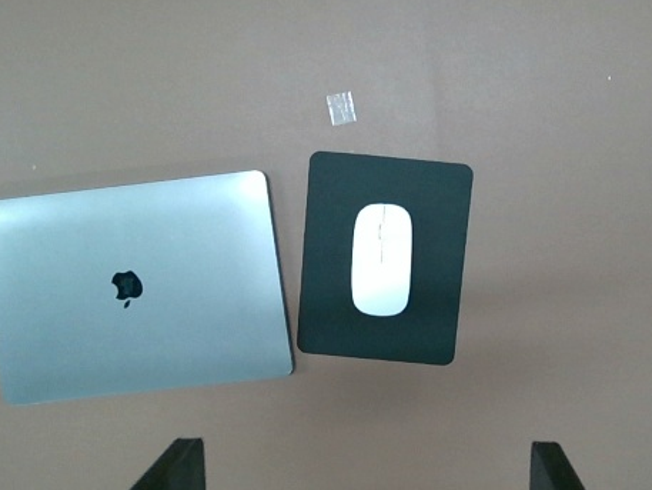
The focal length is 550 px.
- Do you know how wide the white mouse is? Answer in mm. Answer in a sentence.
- I'd put it at 57 millimetres.
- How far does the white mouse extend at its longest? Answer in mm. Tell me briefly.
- Roughly 113 millimetres at its longest.
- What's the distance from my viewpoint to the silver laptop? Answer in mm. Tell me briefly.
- 554 millimetres.
